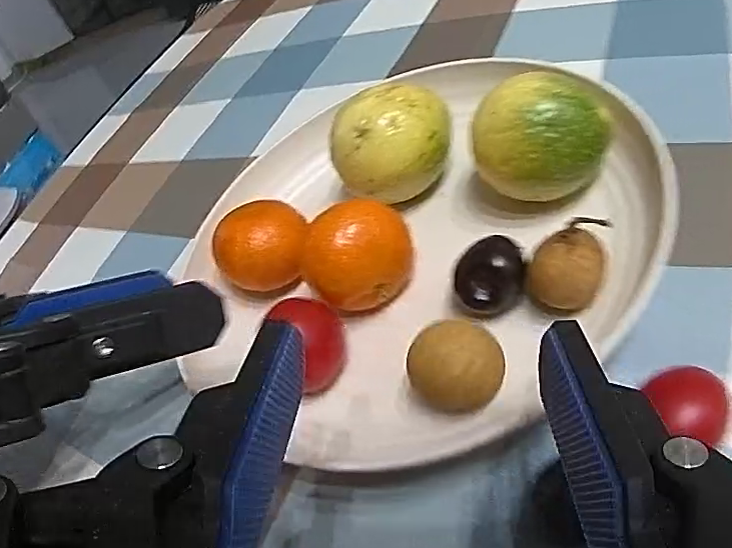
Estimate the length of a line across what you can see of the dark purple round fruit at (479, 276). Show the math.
Real span ~ 2.3 cm
Opposite edges: (454, 276), (525, 276)
Span in pixels = 525 - 454 = 71 px
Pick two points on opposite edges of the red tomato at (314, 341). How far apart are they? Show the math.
Real span ~ 3.2 cm
Opposite edges: (291, 297), (335, 379)
Span in pixels = sqrt((335 - 291)**2 + (379 - 297)**2) = 93 px
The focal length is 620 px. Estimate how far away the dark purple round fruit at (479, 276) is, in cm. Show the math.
Distance = focal length * real span / span in pixels = 620 * 2.3 / 71 = 20.1 cm
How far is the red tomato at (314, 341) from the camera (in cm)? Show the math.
Distance = focal length * real span / span in pixels = 620 * 3.2 / 93 = 21.3 cm
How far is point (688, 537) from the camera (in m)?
0.061
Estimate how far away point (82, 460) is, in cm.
22.3
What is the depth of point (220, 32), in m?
0.557
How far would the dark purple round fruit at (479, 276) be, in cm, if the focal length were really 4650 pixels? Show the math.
Distance = focal length * real span / span in pixels = 4650 * 2.3 / 71 = 150.6 cm
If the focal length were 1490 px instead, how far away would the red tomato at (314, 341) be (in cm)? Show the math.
Distance = focal length * real span / span in pixels = 1490 * 3.2 / 93 = 51.3 cm
